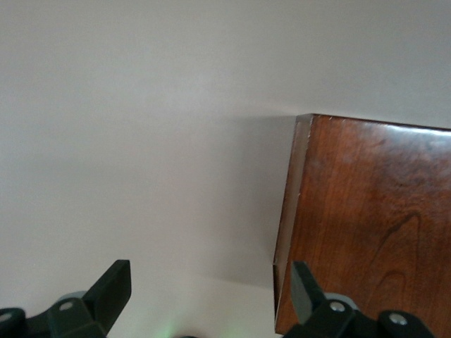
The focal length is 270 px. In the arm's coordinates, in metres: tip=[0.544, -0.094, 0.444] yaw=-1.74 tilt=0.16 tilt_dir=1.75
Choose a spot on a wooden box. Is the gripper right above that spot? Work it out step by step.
Wooden box: pixel (365, 217)
Spot straight below the gripper: (252, 171)
Gap right in the image ≈ 0.167 m
Gap up in the image ≈ -0.035 m
Image right, in the arm's axes = (cos(yaw), sin(yaw)) = (cos(-1.74), sin(-1.74)) = (-0.168, -0.986)
Image up, in the arm's axes = (-sin(yaw), cos(yaw)) = (0.986, -0.168)
Move = gap right × image right + gap up × image up = 0.167 × (-0.168, -0.986) + (-0.035) × (0.986, -0.168) = (-0.063, -0.159) m
Goal = tip + move = (0.544, -0.094) + (-0.063, -0.159) = (0.481, -0.253) m
Length of the move = √((-0.063)² + (-0.159)²) = 0.171 m
Lined up (within 0.02 m)? 0.171 ≥ 0.02, so no
